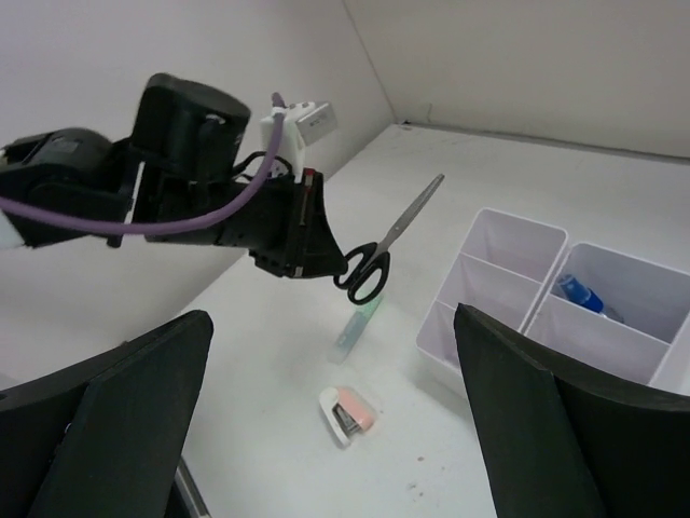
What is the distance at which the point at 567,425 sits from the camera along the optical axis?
0.073 meters

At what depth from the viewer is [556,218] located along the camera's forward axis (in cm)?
55.9

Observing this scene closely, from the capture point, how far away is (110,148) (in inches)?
12.35

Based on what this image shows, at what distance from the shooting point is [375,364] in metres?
0.526

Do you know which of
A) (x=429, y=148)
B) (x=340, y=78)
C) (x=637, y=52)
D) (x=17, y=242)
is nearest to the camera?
(x=17, y=242)

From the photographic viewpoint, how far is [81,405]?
0.077 metres

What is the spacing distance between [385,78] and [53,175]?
0.769 metres

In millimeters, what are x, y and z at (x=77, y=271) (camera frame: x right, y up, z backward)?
(-449, -16, -703)

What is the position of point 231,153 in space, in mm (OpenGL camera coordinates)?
(-83, 77, -305)

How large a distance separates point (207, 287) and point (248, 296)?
158 mm

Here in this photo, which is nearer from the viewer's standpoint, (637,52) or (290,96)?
(637,52)

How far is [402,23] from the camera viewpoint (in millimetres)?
754

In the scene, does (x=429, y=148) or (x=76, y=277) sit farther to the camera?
(x=429, y=148)

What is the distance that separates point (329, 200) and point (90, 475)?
77.1 cm

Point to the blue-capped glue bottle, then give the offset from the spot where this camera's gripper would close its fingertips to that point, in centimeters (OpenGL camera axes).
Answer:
[588,297], offset (20.4, -1.0, -19.9)

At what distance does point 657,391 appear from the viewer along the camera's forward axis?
0.251 feet

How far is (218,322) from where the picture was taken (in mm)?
716

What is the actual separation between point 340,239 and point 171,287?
339 millimetres
